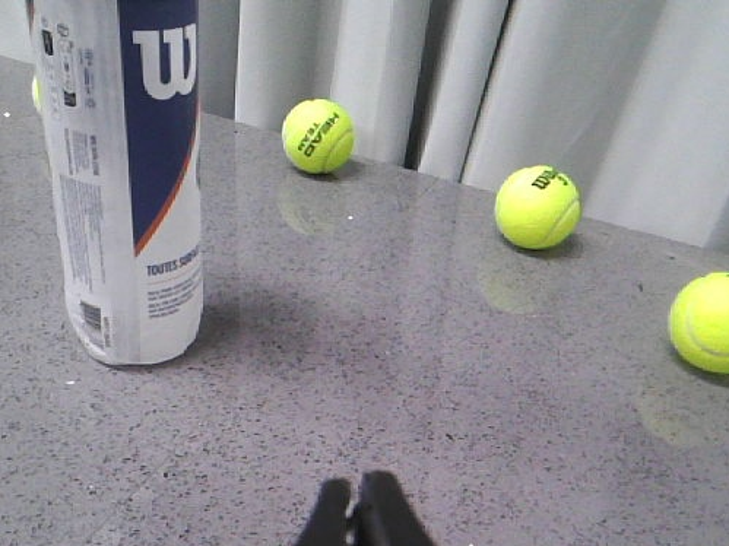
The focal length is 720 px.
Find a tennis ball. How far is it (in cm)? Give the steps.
Position in the image: (728, 314)
Edge pixels: (726, 272), (726, 373)
Size in the image = 373 − 272 = 101 px
Physical size ≈ 6.3 cm
Depth = focal length × physical size / size in the image = 720 × 6.3 / 101 = 44.9 cm
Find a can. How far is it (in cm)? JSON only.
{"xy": [114, 59], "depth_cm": 30.3}
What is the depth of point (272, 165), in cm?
67.5
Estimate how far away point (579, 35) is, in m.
0.609
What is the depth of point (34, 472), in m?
0.342
